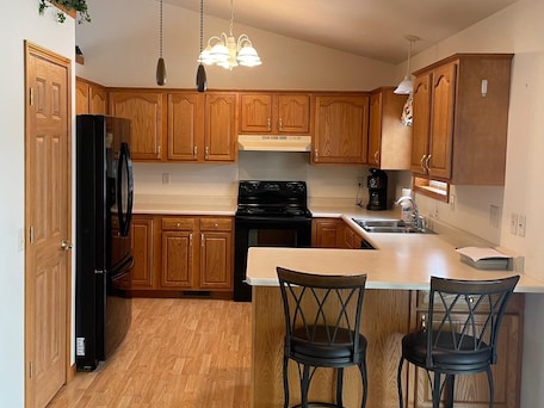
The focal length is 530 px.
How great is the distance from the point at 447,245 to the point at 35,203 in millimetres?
2744

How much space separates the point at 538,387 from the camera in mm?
2872

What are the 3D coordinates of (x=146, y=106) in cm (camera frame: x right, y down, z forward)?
(-134, -103, 553)

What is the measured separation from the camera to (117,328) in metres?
3.94

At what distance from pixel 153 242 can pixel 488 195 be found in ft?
10.5

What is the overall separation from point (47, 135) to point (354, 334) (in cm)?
203

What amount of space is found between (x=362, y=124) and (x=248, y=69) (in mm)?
1392

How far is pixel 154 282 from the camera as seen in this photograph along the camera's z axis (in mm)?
5415

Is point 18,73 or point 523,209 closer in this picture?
point 18,73

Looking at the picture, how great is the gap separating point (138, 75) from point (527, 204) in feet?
14.0

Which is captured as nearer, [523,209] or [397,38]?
[523,209]

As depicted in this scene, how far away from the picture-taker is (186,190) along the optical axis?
602 cm

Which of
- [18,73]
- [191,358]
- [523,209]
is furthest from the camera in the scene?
[191,358]

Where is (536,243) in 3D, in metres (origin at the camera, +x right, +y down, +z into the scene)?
(1.39, 0.21, 2.91)

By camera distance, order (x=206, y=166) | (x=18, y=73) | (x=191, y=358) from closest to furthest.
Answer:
(x=18, y=73) < (x=191, y=358) < (x=206, y=166)

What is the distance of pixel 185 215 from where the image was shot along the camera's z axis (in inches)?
210

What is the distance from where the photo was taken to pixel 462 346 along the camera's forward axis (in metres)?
2.67

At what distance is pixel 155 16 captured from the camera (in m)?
5.77

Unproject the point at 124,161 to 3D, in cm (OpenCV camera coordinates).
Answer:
(-110, -32, 390)

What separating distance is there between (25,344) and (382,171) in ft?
13.2

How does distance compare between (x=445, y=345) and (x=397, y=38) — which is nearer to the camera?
(x=445, y=345)

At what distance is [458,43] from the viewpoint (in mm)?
4036

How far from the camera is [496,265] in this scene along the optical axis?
308 centimetres
